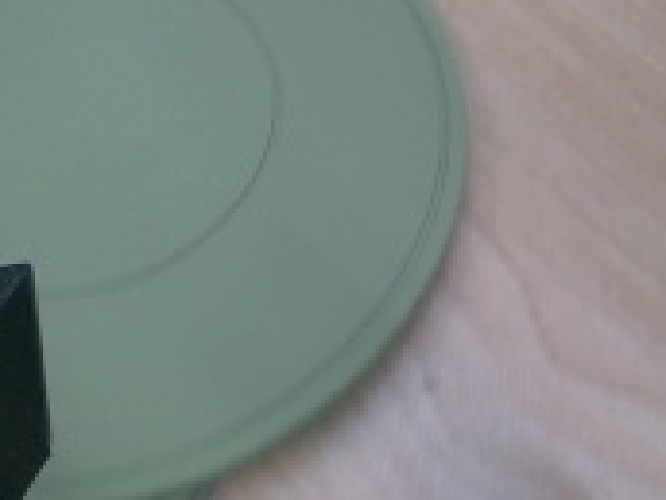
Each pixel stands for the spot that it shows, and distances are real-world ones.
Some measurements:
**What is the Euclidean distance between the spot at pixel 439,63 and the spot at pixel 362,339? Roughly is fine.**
The distance is about 3 inches.

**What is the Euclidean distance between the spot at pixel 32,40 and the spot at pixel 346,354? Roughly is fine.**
The distance is about 4 inches.

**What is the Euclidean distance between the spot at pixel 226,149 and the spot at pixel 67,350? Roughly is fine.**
The distance is about 2 inches.

